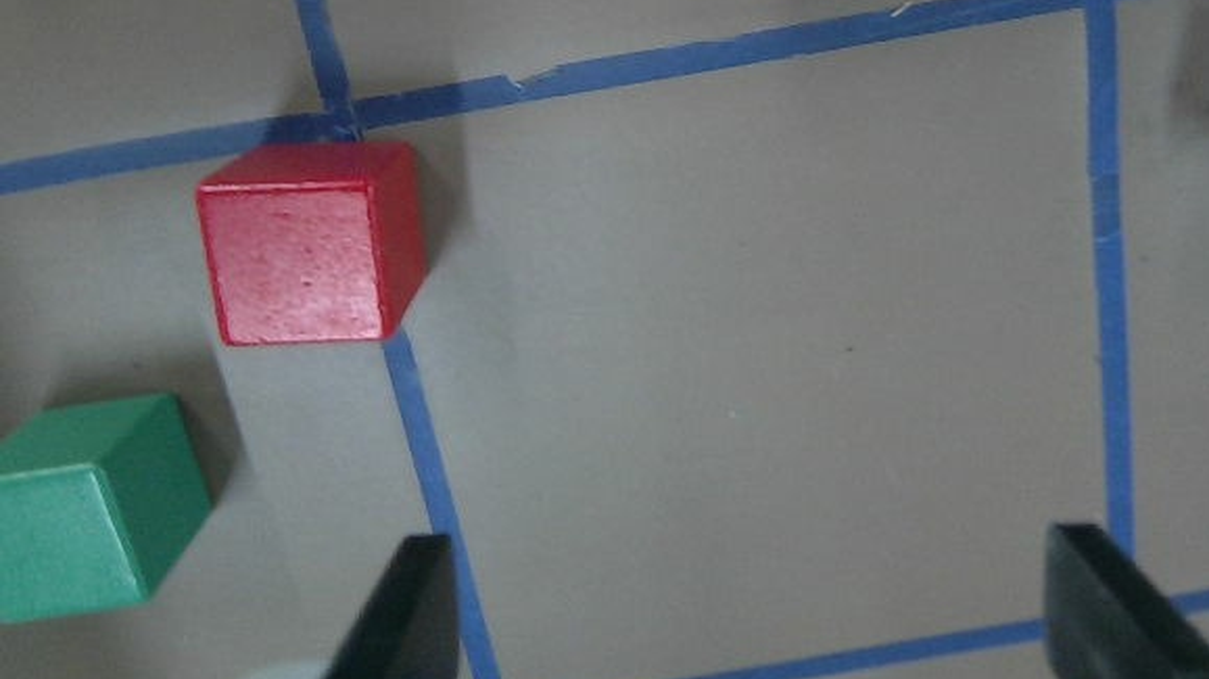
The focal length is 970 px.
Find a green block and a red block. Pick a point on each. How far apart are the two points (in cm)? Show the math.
Green block: at (105, 498), depth ≈ 28.9 cm
Red block: at (314, 226), depth ≈ 27.0 cm
Gap across the image ≈ 10.8 cm
Depth gap = 28.9 − 27.0 = 1.9 cm
Straight-line distance = √(gap across the image² + depth gap²) = √(10.8² + 1.9²) = 11.0 cm
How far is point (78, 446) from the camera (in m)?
0.300
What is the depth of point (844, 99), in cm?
31.5
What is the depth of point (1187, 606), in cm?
37.7
